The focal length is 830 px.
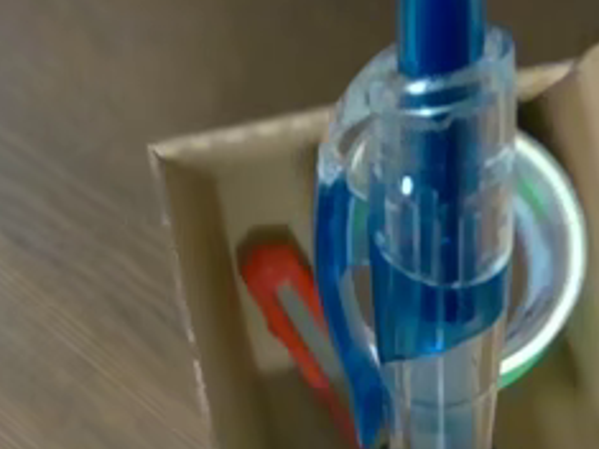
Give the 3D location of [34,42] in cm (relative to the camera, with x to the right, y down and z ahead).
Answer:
(-10.7, -7.6, 36.1)

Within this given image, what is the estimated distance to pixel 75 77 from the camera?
36.0 centimetres

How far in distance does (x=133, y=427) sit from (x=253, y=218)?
9.9cm

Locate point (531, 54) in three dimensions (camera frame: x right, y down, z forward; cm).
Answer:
(10.1, -7.4, 34.7)

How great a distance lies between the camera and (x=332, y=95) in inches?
13.90

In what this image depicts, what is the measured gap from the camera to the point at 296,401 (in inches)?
13.94

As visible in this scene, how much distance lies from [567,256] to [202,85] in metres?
0.168

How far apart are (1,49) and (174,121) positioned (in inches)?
2.97

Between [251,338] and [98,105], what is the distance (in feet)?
0.378

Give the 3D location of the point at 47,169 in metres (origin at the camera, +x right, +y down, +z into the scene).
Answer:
(-0.101, -0.023, 0.362)

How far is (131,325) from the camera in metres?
0.360

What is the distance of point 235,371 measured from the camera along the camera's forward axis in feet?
1.149

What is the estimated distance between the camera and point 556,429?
348 millimetres

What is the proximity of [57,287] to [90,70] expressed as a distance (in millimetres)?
90

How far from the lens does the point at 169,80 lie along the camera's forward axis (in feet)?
1.175

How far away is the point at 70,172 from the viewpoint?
361 millimetres

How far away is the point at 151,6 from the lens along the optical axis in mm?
358

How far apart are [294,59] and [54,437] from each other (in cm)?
18.4
